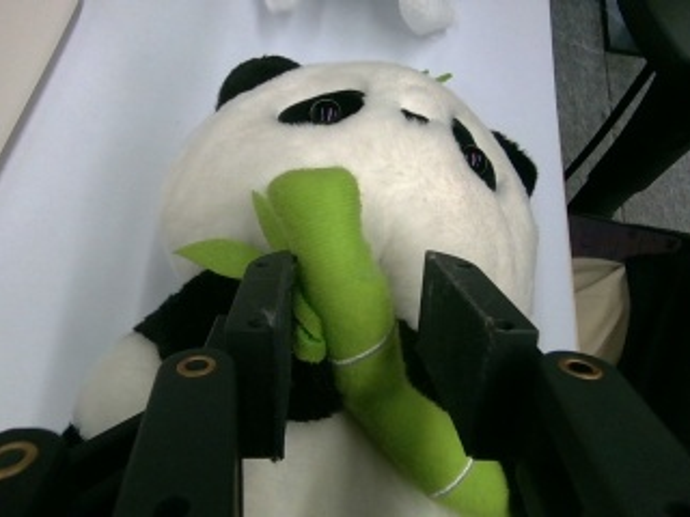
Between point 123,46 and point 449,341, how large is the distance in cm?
25.4

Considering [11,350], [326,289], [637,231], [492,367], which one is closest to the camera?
[492,367]

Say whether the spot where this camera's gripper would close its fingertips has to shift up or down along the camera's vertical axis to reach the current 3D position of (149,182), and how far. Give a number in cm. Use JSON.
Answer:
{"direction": "up", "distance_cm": 4.6}

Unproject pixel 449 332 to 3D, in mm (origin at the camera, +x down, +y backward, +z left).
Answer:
(14, -90, -20)

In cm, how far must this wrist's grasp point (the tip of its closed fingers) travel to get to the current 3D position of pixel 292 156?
5.4

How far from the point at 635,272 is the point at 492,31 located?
230 millimetres

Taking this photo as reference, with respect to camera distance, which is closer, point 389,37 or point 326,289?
point 326,289

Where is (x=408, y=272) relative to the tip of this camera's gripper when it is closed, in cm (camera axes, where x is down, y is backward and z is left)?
(-0.4, -1.8, -1.5)

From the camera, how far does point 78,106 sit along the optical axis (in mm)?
238

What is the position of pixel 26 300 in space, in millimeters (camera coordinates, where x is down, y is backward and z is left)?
(20, -207, 148)

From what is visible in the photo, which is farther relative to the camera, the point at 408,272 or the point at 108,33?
the point at 108,33

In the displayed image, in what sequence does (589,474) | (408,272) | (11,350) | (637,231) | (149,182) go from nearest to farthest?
(589,474) → (408,272) → (11,350) → (149,182) → (637,231)

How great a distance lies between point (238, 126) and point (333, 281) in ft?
0.268

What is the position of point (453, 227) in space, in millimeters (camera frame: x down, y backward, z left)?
(-9, -135, -31)

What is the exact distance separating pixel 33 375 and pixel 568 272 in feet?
0.858

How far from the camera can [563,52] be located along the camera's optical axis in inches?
46.05

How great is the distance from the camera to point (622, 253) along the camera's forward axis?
46.2cm

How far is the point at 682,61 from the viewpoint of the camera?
269 millimetres

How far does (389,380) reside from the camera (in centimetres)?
10.7

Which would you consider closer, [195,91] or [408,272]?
[408,272]

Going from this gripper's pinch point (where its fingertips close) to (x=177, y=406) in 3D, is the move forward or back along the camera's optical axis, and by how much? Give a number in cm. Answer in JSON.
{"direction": "back", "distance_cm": 5.5}

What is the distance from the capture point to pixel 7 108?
0.215m

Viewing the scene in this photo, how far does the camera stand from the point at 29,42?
217 mm

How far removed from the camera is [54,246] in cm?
21.6

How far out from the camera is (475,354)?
0.078 metres

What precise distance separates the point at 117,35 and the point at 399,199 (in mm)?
212

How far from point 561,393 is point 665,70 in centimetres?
29.0
